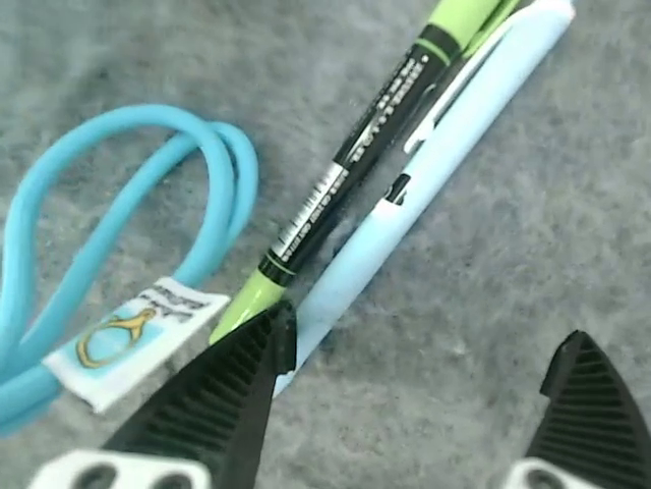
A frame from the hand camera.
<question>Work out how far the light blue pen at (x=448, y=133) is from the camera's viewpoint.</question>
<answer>11.8 cm.</answer>
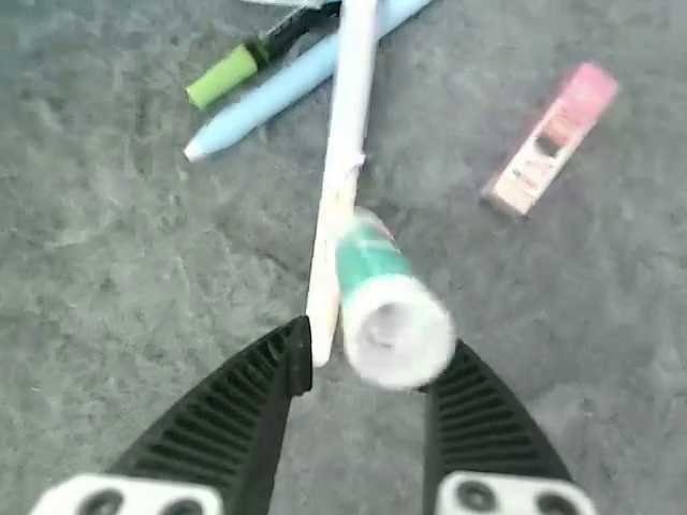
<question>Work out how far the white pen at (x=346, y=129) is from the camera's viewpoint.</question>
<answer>16.7 cm.</answer>
